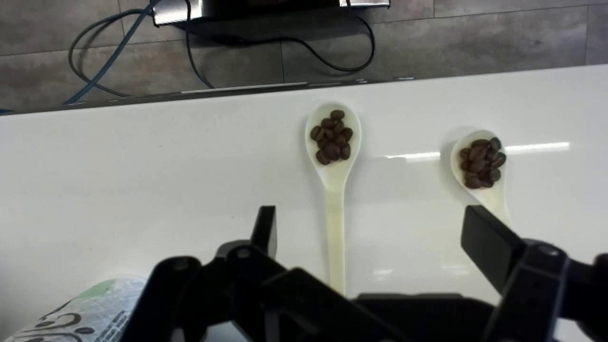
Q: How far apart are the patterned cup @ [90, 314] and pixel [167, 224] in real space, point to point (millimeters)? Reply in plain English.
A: It comes to 69 mm.
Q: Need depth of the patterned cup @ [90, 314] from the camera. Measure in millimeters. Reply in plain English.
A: Somewhere near 193 mm.
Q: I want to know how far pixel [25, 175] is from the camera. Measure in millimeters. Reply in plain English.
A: About 236 mm from the camera.
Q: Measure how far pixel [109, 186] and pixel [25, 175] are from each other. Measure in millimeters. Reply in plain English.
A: Around 56 mm.
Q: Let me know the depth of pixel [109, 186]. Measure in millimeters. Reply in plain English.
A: Depth: 238 mm.
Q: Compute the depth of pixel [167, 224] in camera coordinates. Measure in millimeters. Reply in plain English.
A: 244 mm or so.
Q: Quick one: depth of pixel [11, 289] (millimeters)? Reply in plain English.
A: Estimated at 251 mm.
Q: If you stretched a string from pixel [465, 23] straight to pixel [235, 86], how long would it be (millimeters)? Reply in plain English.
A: My estimate is 707 mm.
